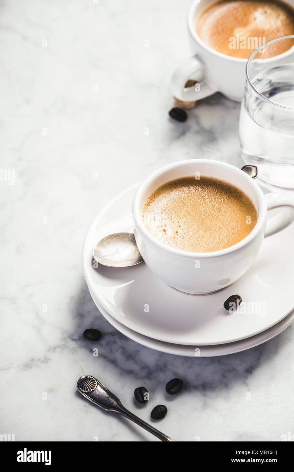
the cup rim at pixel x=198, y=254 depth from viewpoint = 0.376 meters.
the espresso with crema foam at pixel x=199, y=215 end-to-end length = 0.070 meters.
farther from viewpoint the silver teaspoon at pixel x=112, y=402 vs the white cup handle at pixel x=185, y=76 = The white cup handle.
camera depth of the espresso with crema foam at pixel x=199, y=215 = 0.413 meters.
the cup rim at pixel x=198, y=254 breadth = 0.076 meters.
